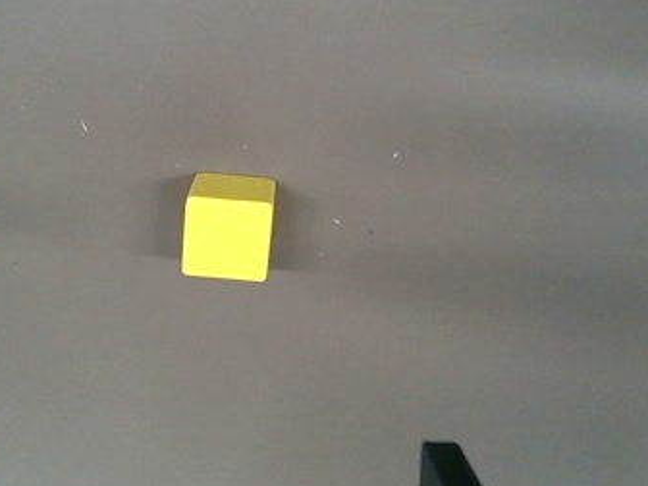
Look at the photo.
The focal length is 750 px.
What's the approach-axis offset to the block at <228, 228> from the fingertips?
26.6 cm along the approach axis.
